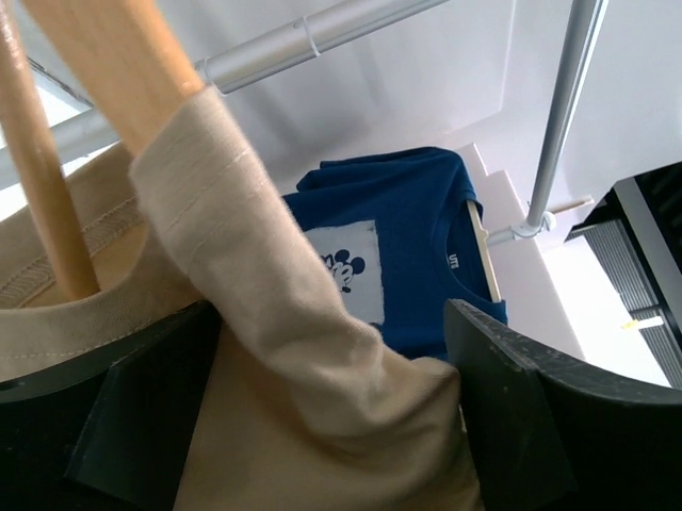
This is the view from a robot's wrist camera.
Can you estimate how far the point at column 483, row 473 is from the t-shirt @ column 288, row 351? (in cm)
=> 6.2 cm
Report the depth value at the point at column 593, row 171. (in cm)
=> 126.3 cm
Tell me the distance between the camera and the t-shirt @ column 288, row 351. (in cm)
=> 9.9 cm
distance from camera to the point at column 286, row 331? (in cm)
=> 9.7 cm
